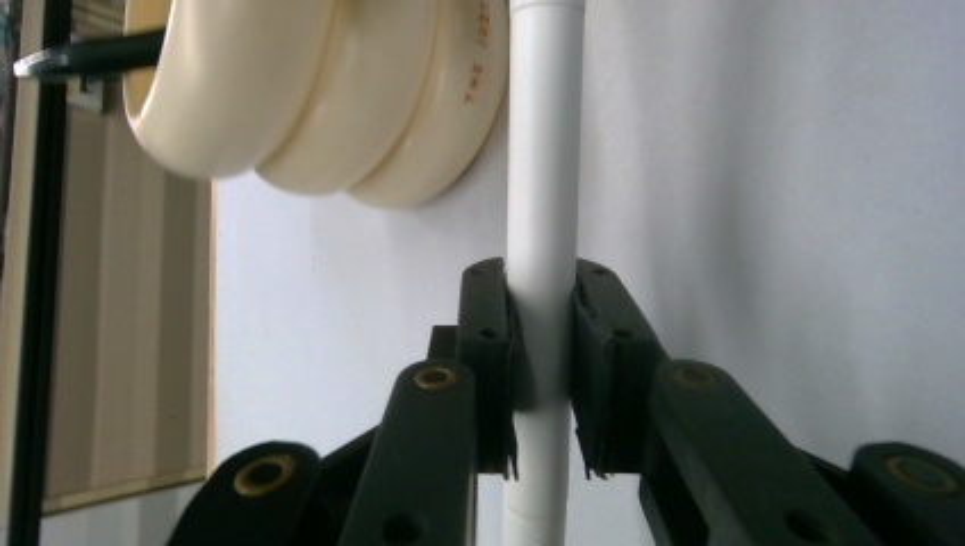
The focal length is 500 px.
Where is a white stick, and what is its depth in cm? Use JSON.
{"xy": [545, 160], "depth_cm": 7.9}
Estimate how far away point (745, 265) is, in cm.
11.6
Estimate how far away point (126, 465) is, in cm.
121.1
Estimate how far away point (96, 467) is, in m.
1.173
